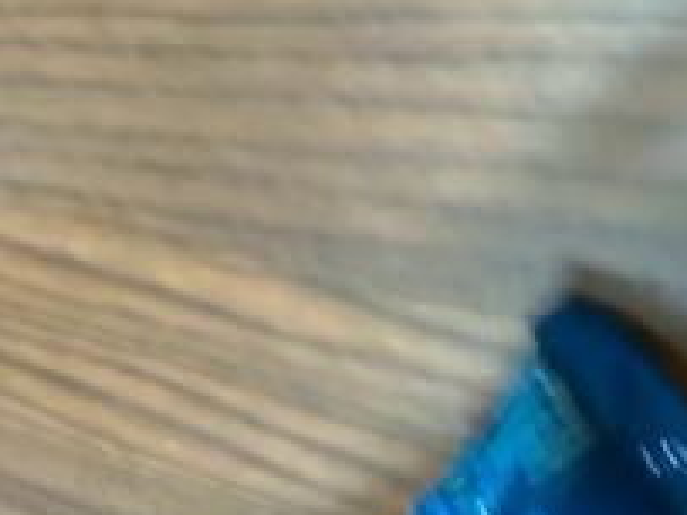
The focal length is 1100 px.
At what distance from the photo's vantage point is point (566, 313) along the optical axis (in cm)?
17.6

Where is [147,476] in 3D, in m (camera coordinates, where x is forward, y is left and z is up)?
(0.248, 0.043, -0.048)

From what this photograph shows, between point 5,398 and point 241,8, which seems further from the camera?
point 5,398

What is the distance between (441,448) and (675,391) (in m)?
0.05

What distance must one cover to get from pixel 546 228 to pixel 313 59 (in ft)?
0.16

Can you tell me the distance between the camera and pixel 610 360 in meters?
0.17

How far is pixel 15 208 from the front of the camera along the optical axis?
23.7 centimetres

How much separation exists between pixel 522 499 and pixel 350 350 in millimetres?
47

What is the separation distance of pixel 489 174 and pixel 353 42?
0.03m

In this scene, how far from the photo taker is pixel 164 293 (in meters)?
0.22

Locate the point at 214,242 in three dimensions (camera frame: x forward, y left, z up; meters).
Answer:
(0.211, 0.024, 0.003)

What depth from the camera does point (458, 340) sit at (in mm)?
191

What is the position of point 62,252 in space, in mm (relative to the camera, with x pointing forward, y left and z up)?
(235, 58, 1)

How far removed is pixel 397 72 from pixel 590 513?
0.245 ft

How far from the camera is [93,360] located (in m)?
0.24

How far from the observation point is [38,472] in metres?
0.27

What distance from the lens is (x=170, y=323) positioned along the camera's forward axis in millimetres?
226

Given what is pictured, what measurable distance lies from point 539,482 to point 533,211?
0.04 meters

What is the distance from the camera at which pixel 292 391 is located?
21.6 centimetres
